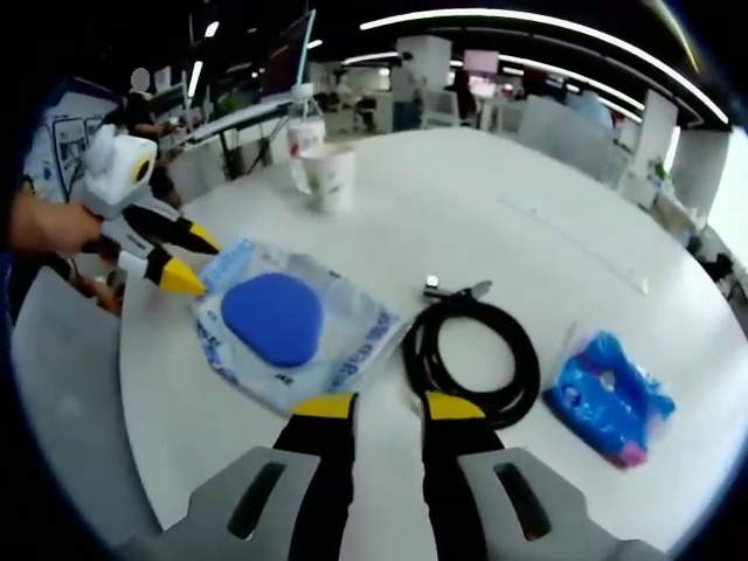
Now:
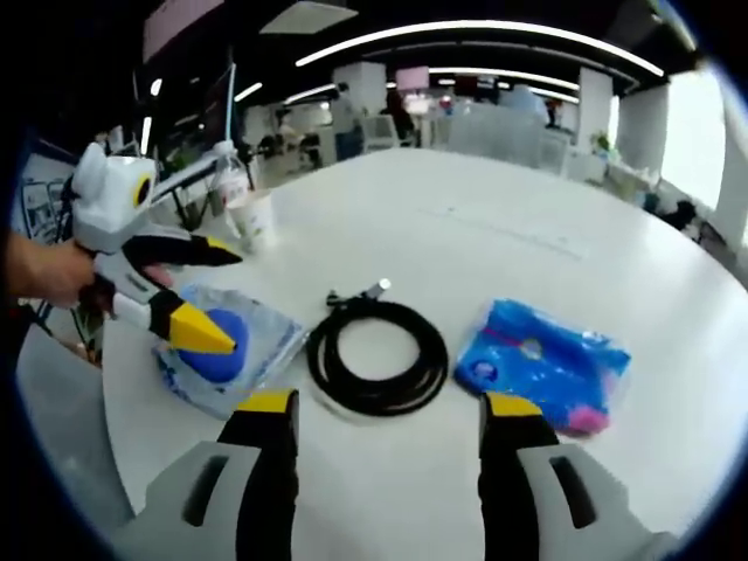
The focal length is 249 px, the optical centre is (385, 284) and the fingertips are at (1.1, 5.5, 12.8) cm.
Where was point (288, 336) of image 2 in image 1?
[381, 325]
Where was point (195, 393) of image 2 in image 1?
[248, 376]
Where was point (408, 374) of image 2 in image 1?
[505, 389]
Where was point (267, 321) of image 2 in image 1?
[349, 301]
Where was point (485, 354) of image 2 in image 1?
[573, 379]
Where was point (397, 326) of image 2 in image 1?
[494, 332]
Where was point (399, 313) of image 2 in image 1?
[497, 319]
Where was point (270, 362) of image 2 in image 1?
[361, 357]
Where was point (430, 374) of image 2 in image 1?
[524, 392]
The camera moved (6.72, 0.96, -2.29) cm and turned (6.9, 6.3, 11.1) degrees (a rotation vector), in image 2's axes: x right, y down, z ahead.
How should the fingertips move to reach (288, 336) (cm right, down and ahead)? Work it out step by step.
Same point in image 1: (381, 325)
Lens distortion: too large to triangulate
Depth by eye ≈ 19.3 cm
Right of the camera ≈ -8.1 cm
Down from the camera ≈ 4.3 cm
From the fingertips = (right, down, depth) - fingertips = (-8.1, 4.3, 19.3) - (1.1, 5.5, 12.8) = (-9.2, -1.2, 6.5) cm
If I closed now, would that point be between the fingertips? no
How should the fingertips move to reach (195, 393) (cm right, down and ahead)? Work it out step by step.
Same point in image 1: (248, 376)
Lens distortion: too large to triangulate
Depth by eye ≈ 15.5 cm
Right of the camera ≈ -16.7 cm
Down from the camera ≈ 9.6 cm
From the fingertips = (right, down, depth) - fingertips = (-16.7, 9.6, 15.5) - (1.1, 5.5, 12.8) = (-17.8, 4.1, 2.7) cm
If I closed now, would that point be between the fingertips? no
